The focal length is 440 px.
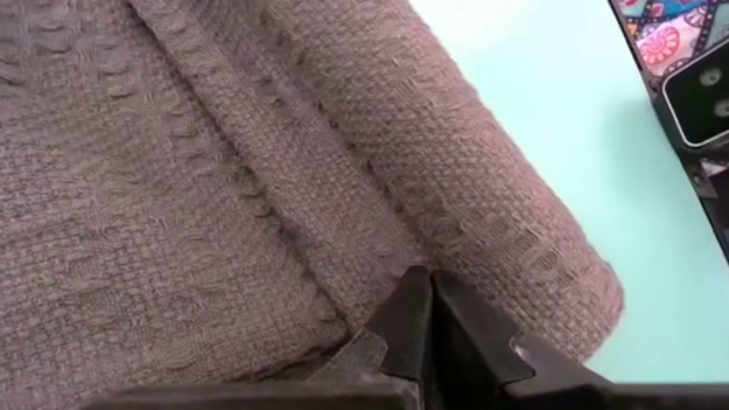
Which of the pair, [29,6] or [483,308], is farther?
[29,6]

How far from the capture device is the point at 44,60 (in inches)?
5.25

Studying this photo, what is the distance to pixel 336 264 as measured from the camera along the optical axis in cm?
12.4

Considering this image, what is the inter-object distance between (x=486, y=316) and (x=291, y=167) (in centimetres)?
7.3

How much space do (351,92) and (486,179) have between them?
4.3cm

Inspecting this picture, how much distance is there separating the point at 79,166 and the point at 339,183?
0.072 meters

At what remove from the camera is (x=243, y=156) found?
0.133 metres

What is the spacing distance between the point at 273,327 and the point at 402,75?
0.076 metres

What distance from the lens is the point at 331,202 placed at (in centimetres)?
12.7

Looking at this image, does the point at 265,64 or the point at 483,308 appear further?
the point at 265,64

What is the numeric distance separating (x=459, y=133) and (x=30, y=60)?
0.123m

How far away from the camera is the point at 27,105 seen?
12.9cm

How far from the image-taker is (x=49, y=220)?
4.62 inches

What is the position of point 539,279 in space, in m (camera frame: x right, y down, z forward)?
(0.043, 0.018, 0.105)

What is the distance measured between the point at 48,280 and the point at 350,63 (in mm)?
94

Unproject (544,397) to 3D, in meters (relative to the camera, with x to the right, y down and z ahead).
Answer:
(0.019, 0.021, 0.046)

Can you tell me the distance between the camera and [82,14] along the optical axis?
0.139 metres

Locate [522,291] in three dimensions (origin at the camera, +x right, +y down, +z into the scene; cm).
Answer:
(3.9, 2.1, 10.5)

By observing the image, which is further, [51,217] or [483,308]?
[51,217]

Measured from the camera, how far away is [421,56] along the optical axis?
119 millimetres

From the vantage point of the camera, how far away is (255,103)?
0.134 metres
